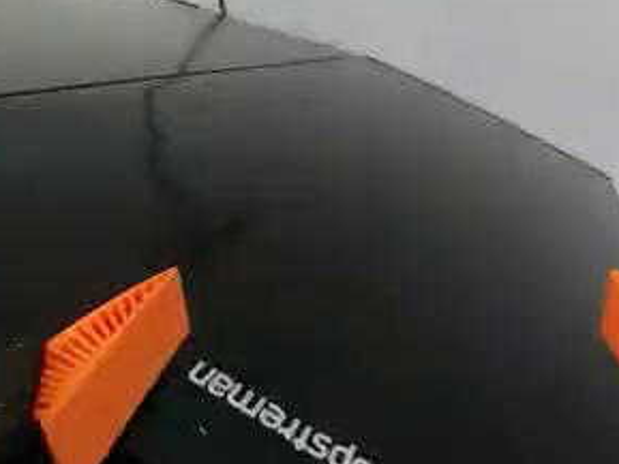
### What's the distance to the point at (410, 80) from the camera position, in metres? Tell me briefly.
From the lens, the point at (410, 80) is about 0.800 metres away.

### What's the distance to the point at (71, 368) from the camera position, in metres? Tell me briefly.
From the lens, the point at (71, 368) is about 0.140 metres away.

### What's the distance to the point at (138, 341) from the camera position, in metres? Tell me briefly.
From the lens, the point at (138, 341) is about 0.158 metres away.

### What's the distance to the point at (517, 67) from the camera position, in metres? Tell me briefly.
From the lens, the point at (517, 67) is about 0.772 metres away.

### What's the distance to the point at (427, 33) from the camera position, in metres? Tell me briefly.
From the lens, the point at (427, 33) is about 0.817 metres away.

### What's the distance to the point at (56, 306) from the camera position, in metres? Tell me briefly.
From the lens, the point at (56, 306) is about 0.198 metres away.

